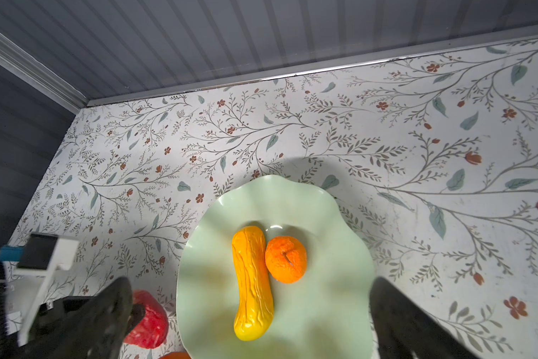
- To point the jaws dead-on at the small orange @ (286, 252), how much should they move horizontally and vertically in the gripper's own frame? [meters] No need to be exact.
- 0.04 m to the right and 0.14 m down.
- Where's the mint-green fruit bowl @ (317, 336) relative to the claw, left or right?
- Right.
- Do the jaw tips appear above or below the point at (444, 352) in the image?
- Above.
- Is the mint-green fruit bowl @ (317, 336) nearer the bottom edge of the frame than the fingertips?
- Yes.
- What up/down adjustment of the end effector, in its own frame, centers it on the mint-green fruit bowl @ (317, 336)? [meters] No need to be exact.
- 0.20 m down.
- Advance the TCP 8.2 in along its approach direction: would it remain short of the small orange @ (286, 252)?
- No.
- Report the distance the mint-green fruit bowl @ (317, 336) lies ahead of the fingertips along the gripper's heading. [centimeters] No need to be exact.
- About 9 cm.
